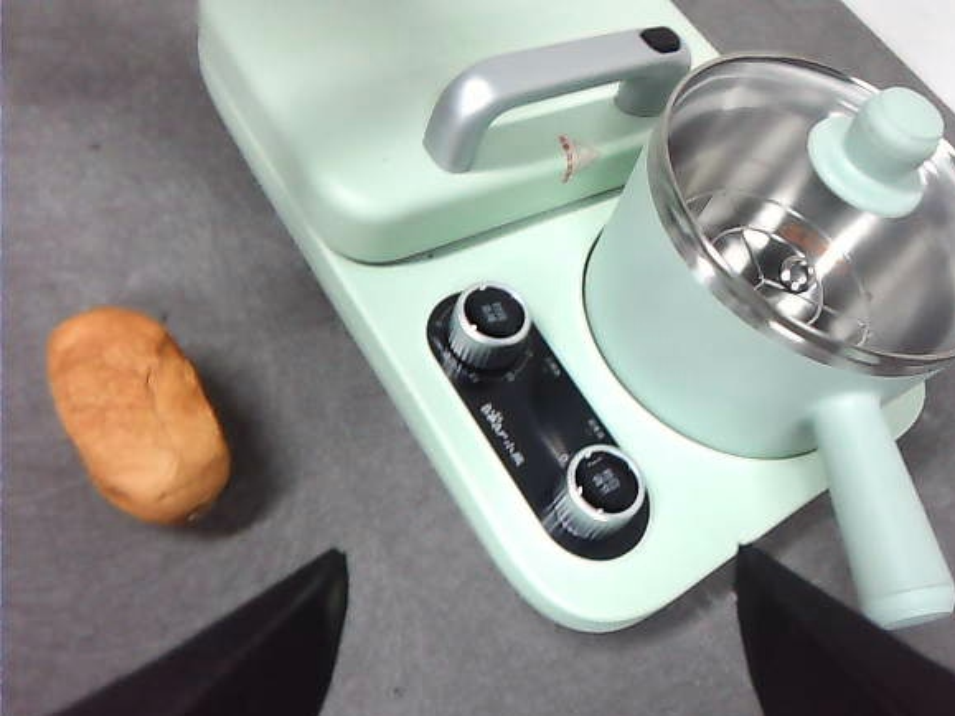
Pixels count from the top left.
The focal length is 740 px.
- The lid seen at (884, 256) is the target. Which way does the potato have to move in the image to reach it, right or left?
- Right
- Horizontally in the photo, is the path from the pot seen at (800, 254) to the potato to the right or to the left?
- Left
- which way does the lid move in the image to get to the potato, up or down?
- Down
- If the robot picked up the potato, which way would it have to carry it in the image to reach the pot seen at (800, 254), down or up?
- Up
